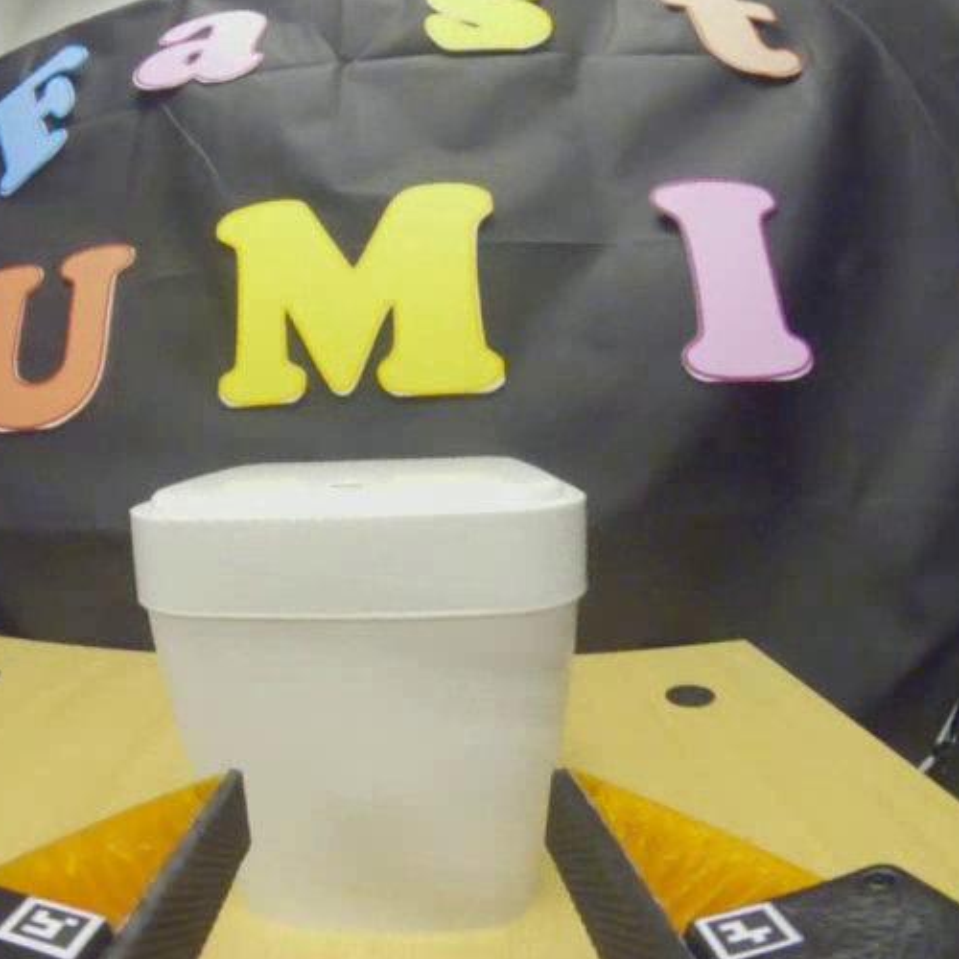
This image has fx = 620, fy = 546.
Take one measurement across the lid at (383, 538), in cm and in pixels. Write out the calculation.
Real size ≈ 18.4 cm
Opposite edges: (133, 546), (584, 532)
Size in pixels = sqrt((584 - 133)^2 + (546 - 532)^2) = 451 px
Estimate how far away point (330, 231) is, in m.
0.68
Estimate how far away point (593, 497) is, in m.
0.68
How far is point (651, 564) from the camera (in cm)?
69.1
